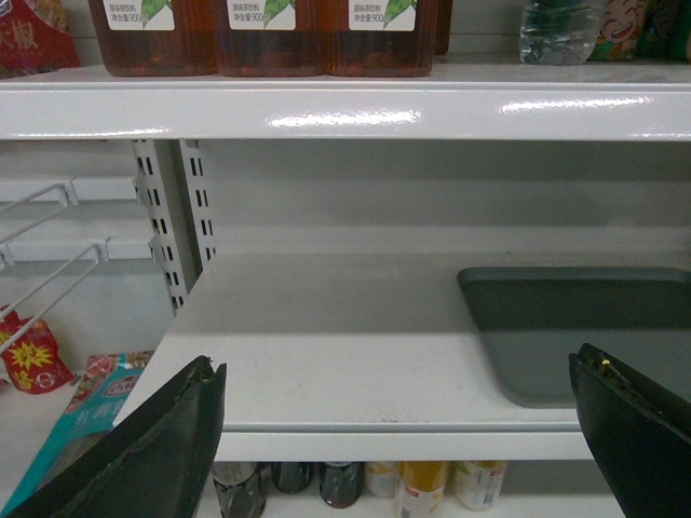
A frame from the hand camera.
[INFO] the surface at column 457, row 96 distance from viewpoint (millimetres): 238
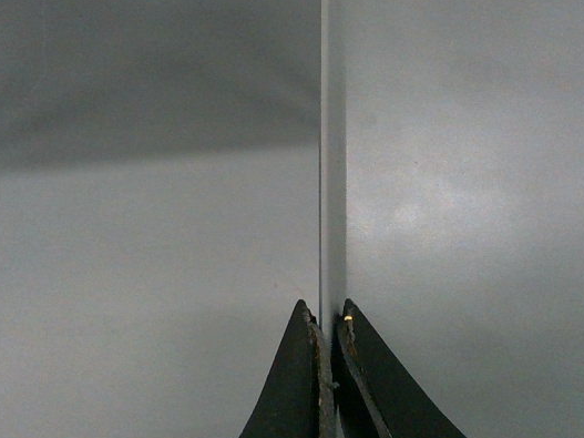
[INFO] the surface at column 470, row 410 distance from viewpoint (millimetres): 111
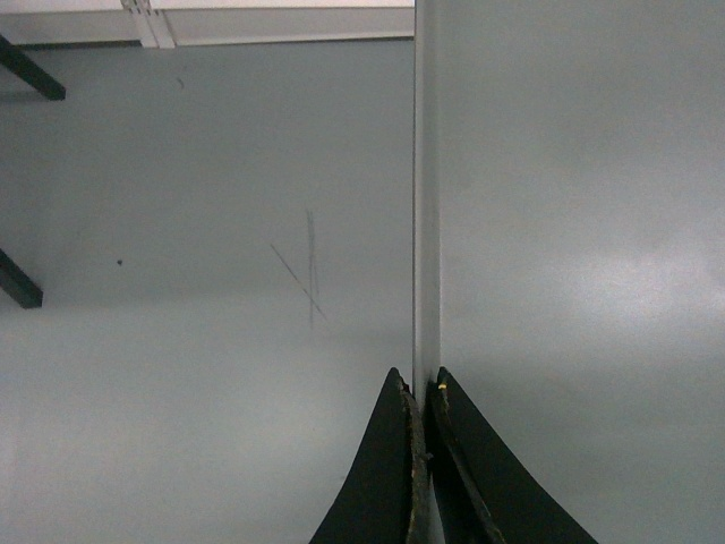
[INFO] the surface at column 625, row 526 distance from viewpoint (millimetres): 102
